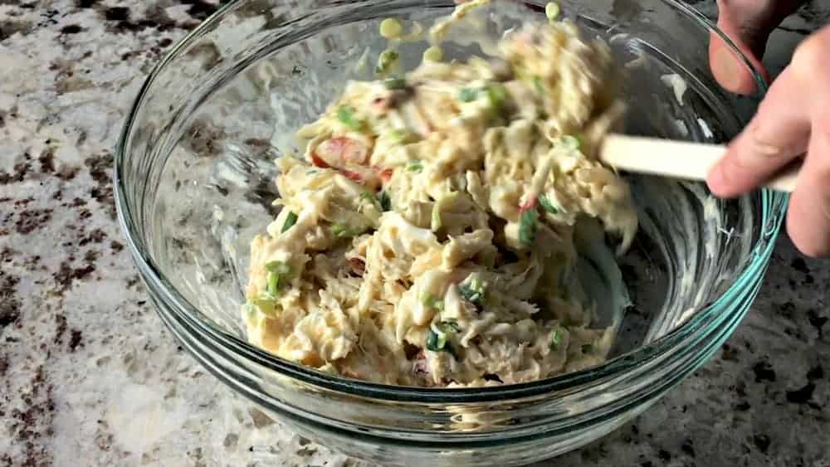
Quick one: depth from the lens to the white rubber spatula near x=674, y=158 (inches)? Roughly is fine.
21 inches.
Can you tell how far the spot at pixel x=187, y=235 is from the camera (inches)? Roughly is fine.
24 inches.
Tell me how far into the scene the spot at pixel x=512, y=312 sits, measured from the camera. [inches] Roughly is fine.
22 inches.
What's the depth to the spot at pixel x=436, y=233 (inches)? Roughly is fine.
23 inches.
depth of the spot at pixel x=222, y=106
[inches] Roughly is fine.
25 inches.
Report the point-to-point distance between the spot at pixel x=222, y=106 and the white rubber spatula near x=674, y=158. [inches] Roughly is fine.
9 inches.
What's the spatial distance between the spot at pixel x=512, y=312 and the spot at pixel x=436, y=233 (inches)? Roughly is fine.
2 inches.
